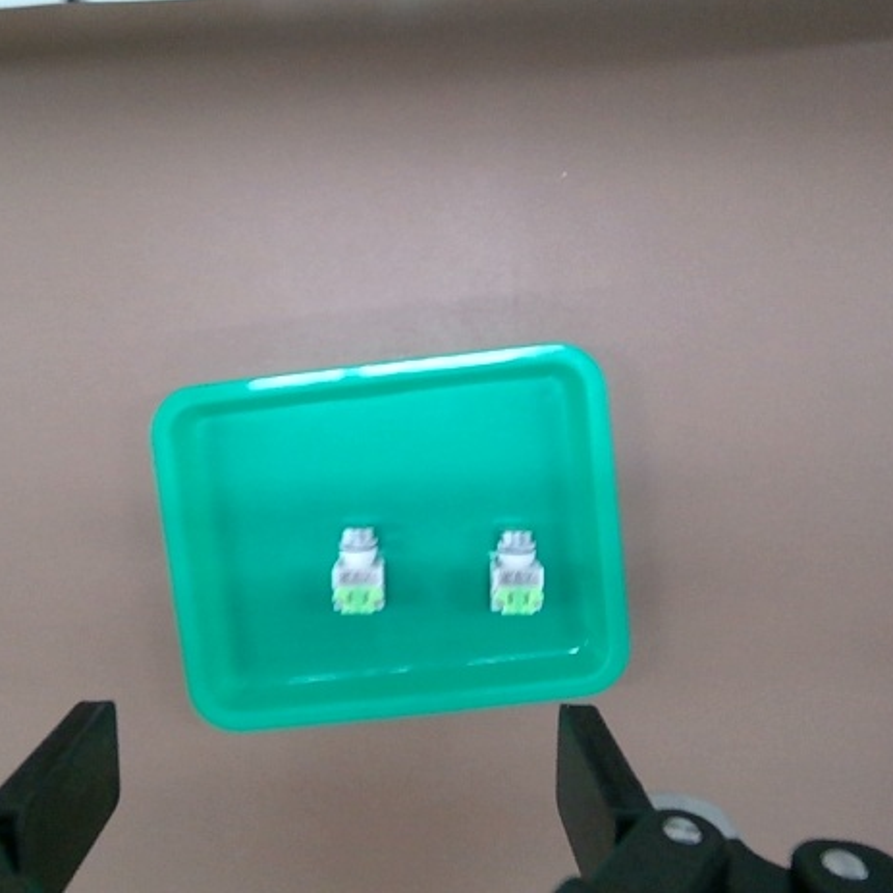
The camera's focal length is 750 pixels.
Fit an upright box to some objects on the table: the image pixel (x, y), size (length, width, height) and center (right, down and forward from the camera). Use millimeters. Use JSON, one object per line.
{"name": "green plastic tray", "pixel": [259, 481], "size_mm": [330, 264, 29], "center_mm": [-39, 70, 563]}

